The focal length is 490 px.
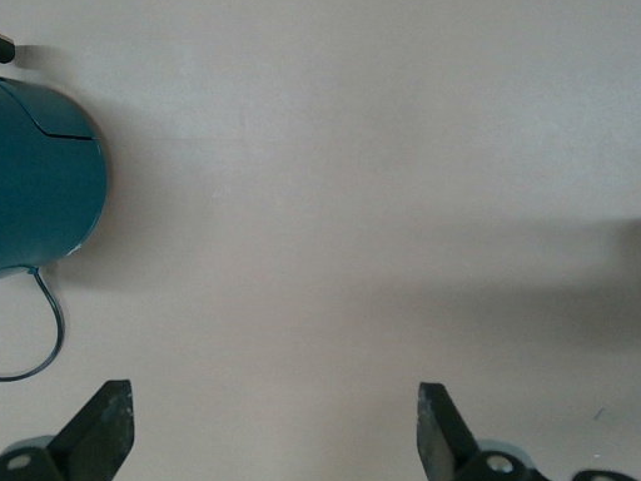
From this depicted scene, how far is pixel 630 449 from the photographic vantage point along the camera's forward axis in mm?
649

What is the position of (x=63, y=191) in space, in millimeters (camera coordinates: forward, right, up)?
(506, -275, 53)

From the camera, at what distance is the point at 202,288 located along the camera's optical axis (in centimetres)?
62.7

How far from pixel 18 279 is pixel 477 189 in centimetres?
60.8

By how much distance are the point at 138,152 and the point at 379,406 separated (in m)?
0.454

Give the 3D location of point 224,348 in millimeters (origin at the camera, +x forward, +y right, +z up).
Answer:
(640, -127, -143)

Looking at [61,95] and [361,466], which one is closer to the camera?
[61,95]

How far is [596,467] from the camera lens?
0.655 meters

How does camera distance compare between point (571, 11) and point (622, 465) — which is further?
point (622, 465)

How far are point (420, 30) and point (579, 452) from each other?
1.901 feet

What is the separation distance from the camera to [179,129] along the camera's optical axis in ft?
1.950

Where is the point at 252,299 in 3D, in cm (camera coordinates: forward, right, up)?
(62.8, -8.9, -7.7)

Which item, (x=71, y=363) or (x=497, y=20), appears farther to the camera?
(x=71, y=363)

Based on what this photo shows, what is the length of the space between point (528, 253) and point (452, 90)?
22.2cm

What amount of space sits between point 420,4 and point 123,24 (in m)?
0.357

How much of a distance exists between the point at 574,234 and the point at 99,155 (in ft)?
1.945

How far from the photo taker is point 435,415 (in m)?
0.134

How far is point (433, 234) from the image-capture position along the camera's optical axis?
1.997ft

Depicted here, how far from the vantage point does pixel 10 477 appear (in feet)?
0.324

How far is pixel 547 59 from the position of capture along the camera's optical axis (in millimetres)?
573

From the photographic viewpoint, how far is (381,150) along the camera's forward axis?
0.593 metres
